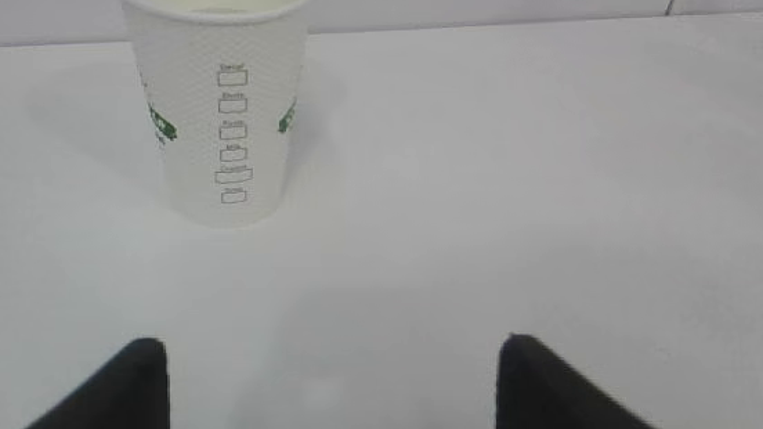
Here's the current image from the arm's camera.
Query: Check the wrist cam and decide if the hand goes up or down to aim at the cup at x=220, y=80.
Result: up
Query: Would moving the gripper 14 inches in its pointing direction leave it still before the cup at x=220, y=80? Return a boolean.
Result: false
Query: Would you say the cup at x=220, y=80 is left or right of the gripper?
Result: left
